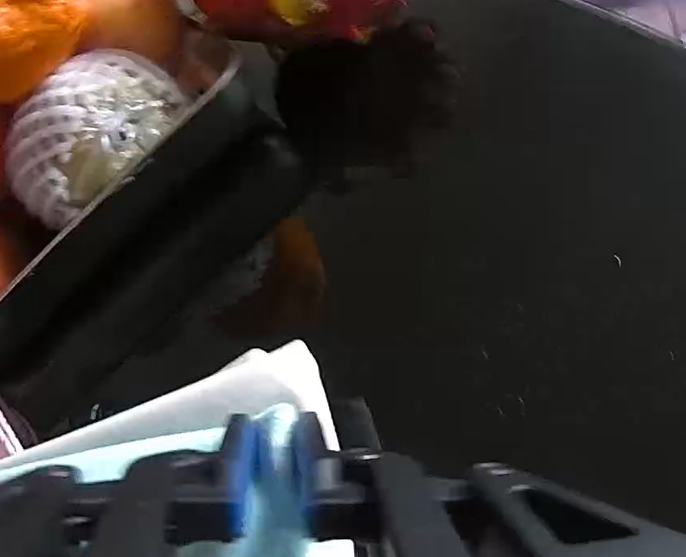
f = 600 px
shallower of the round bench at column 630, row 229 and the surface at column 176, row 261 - the round bench at column 630, row 229
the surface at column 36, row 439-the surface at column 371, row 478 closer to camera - the surface at column 371, row 478
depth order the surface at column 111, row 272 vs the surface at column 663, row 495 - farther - the surface at column 111, row 272
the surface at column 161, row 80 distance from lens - 9.9 in
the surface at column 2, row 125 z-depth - 9.8 in
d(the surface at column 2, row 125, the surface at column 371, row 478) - 9.9 in
